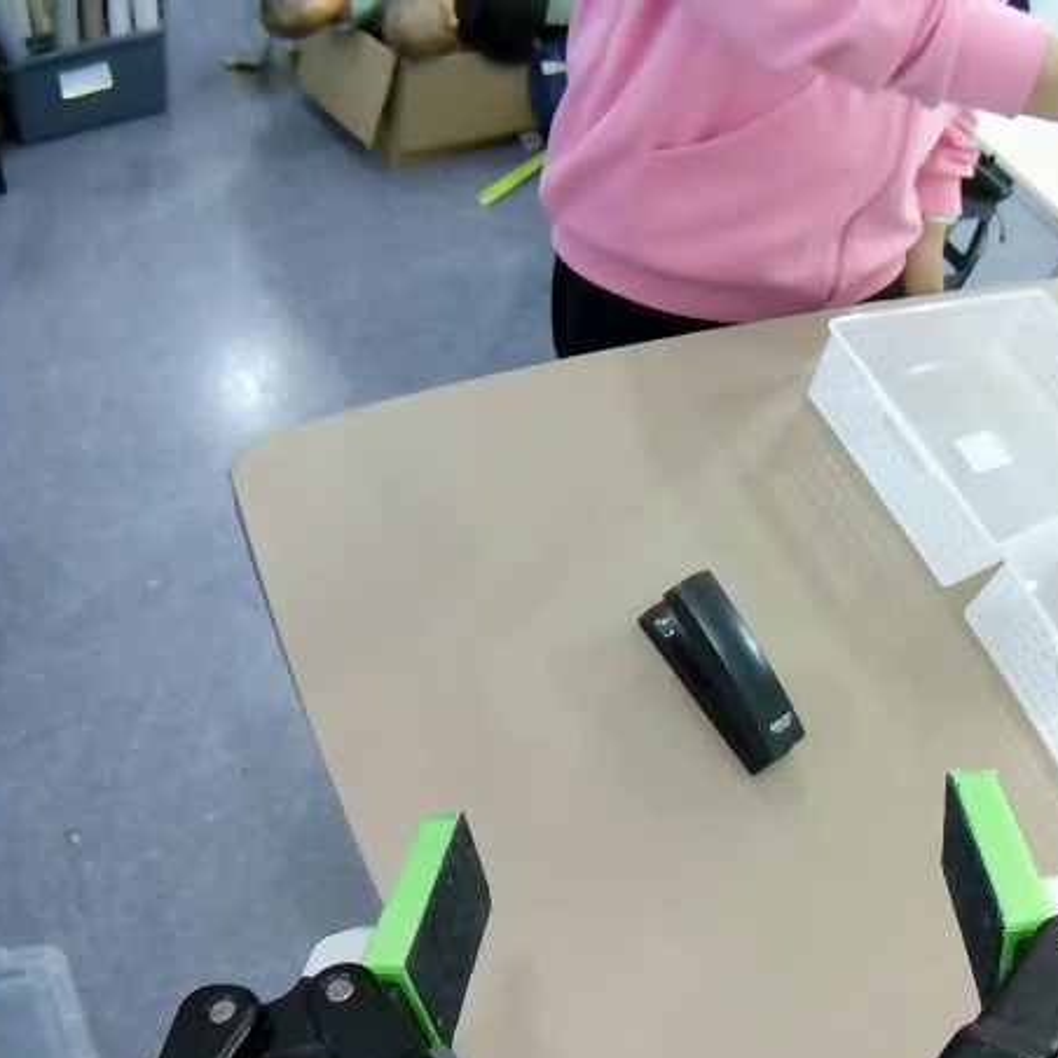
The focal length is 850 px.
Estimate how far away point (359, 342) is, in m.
1.743
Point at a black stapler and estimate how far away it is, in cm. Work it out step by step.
Position in the image: (694, 626)
Opposite edges: (670, 592), (787, 750)
Apparent size = √((787 − 670)² + (750 − 592)²) = 197 px
Physical size ≈ 11.1 cm
Distance from the camera = focal length × physical size ÷ apparent size = 850 × 11.1 ÷ 197 = 47.9 cm
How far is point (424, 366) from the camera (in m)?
1.752
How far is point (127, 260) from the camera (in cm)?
172.2
